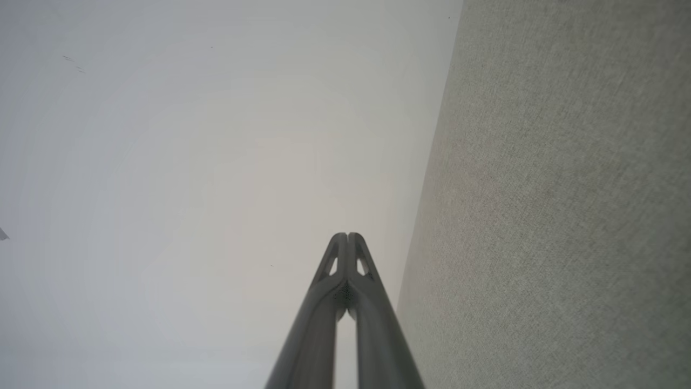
Q: Tell me the distance from the camera to the spot at (631, 39). Use mm.
A: about 106 millimeters
Q: How far back from the lens is the spot at (207, 61)? Use mm.
A: about 457 millimeters
Q: the spot at (102, 316) vs the spot at (605, 108), which is further away
A: the spot at (102, 316)
